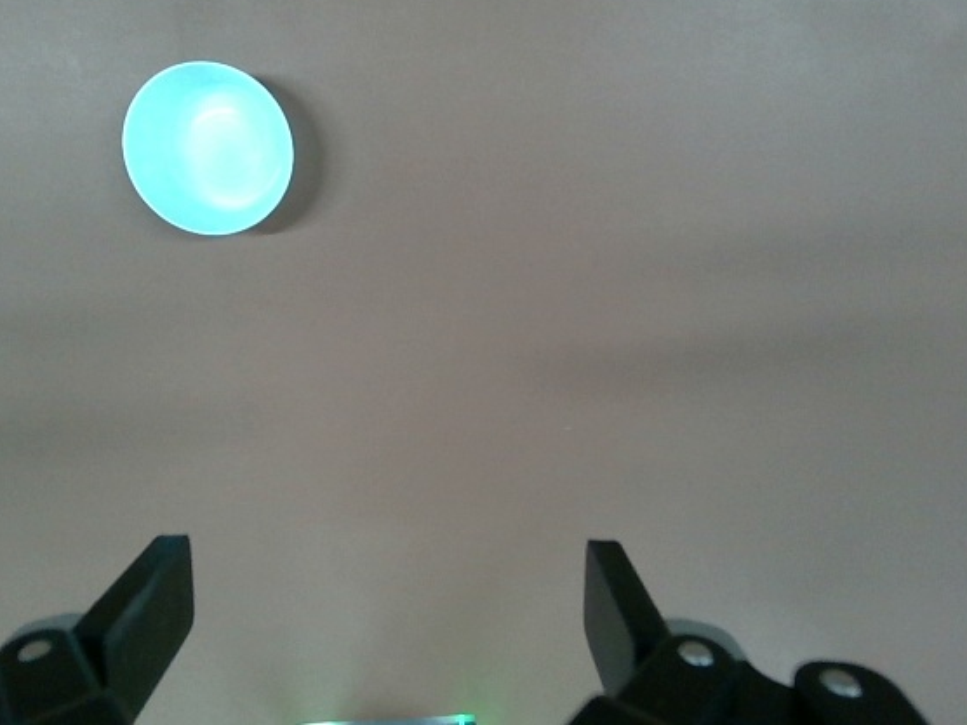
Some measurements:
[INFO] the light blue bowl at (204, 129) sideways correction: 16.3 cm left
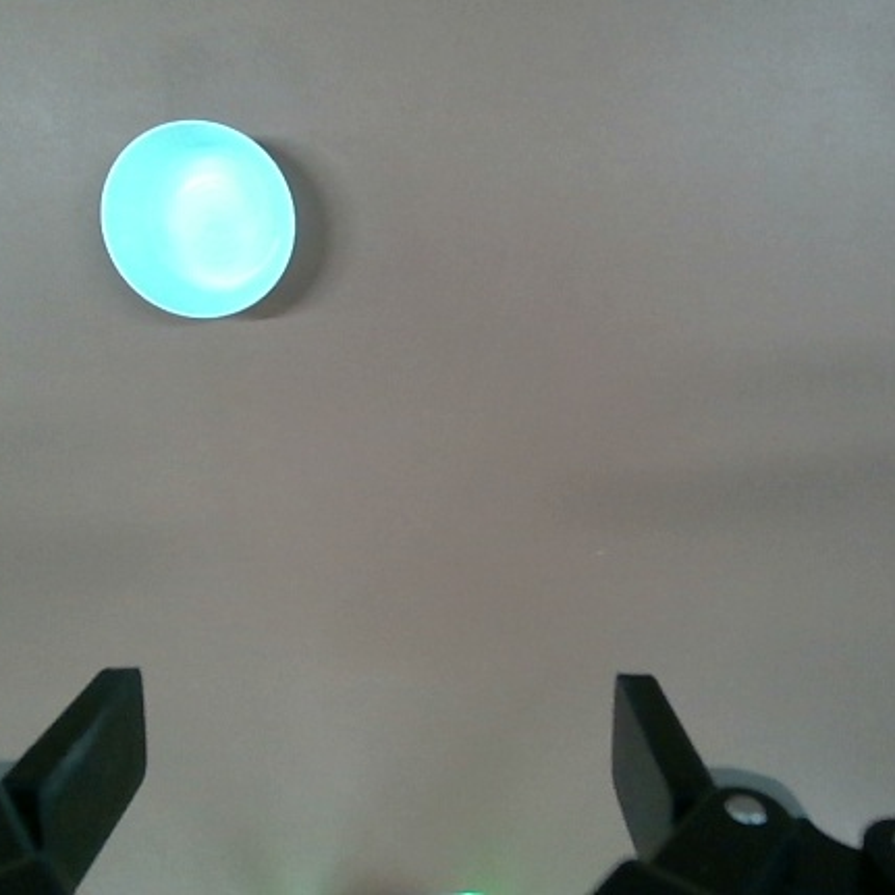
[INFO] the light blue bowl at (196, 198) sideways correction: 14.6 cm left
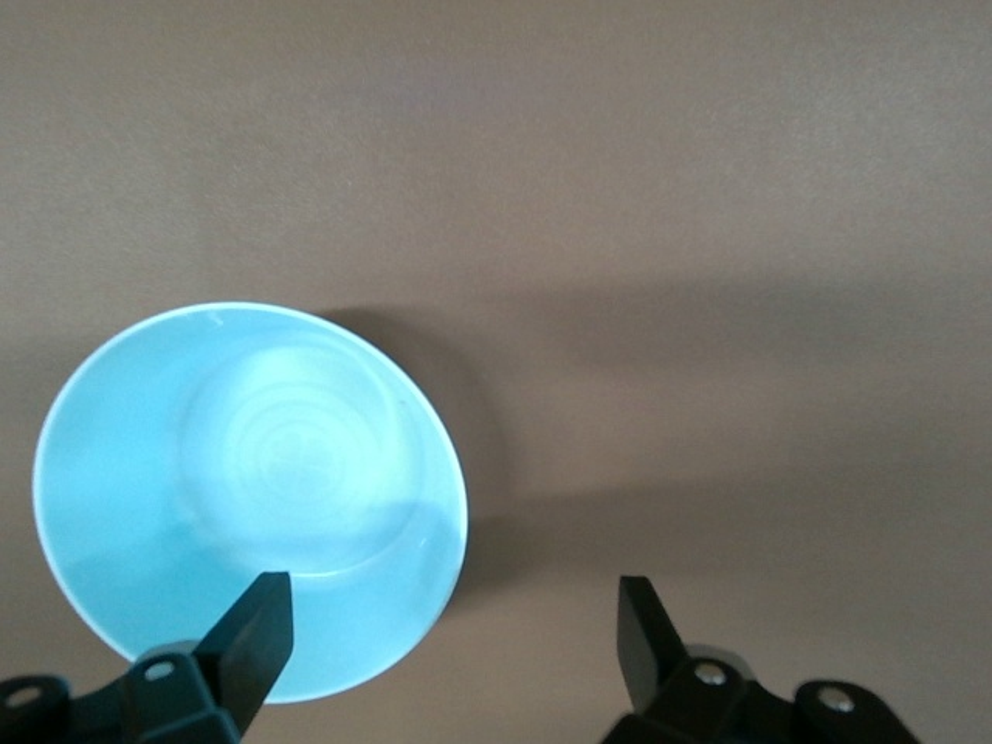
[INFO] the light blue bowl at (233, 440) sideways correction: 7.9 cm left
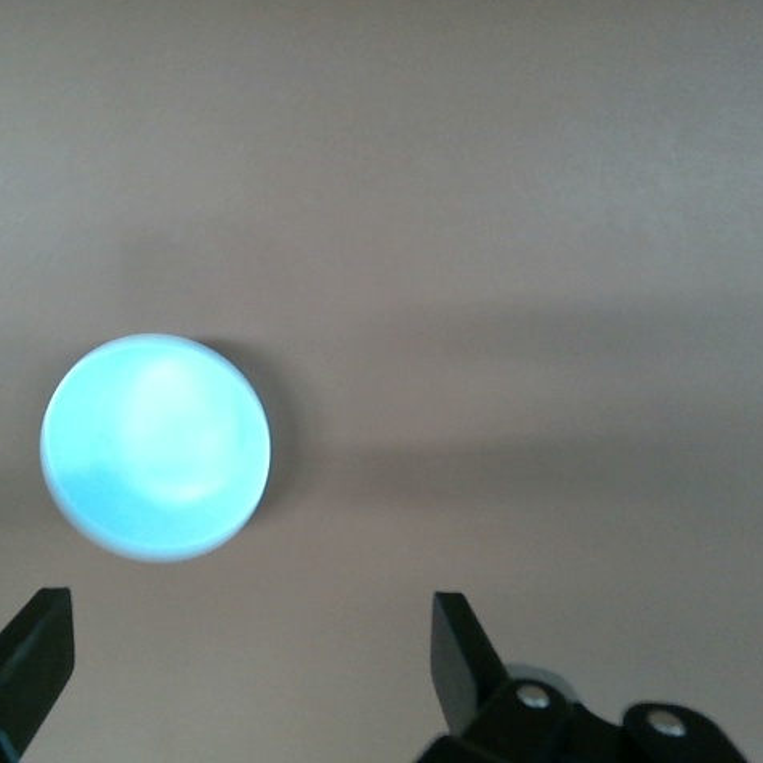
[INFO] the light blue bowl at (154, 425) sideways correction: 7.1 cm left
